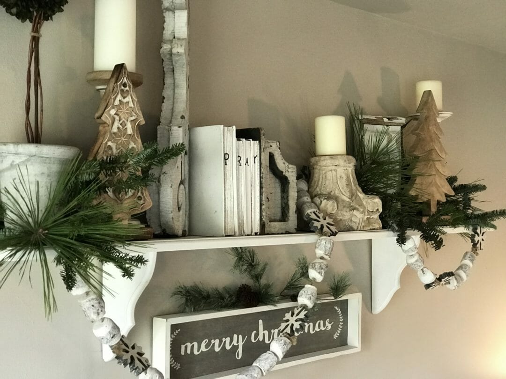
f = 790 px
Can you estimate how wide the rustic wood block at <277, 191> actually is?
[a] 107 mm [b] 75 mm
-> [b] 75 mm
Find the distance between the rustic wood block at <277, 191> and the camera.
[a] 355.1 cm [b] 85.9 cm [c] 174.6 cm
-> [c] 174.6 cm
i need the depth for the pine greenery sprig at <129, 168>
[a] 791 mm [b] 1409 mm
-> [b] 1409 mm
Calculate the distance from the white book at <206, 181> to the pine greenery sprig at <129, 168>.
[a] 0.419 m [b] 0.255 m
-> [b] 0.255 m
